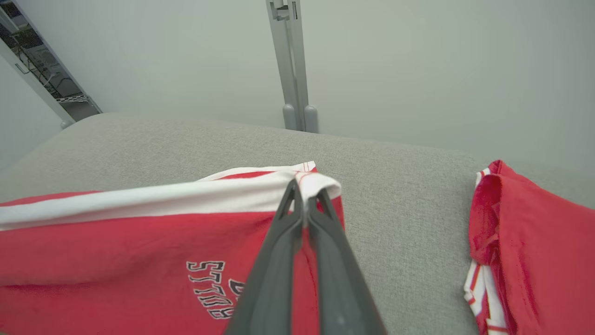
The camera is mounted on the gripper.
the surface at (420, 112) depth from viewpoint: 23.2 inches.
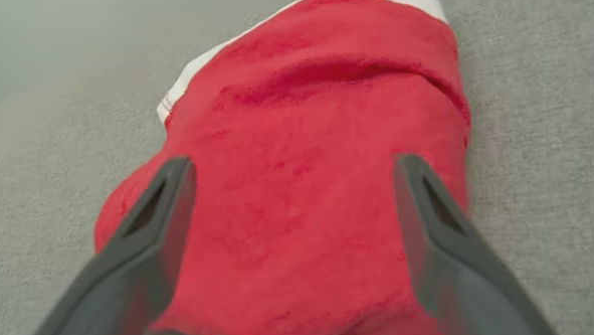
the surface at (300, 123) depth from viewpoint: 7.9 inches.
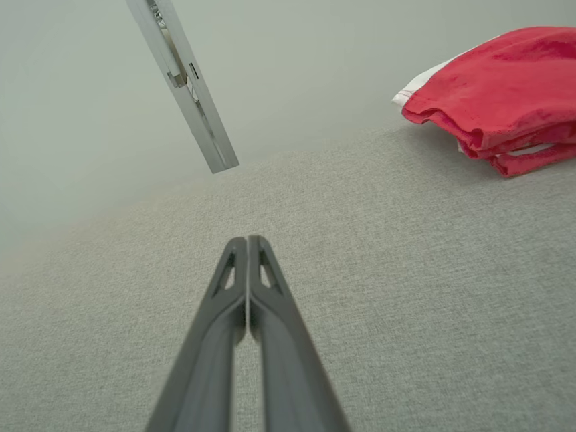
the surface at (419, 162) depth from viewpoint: 13.7 inches.
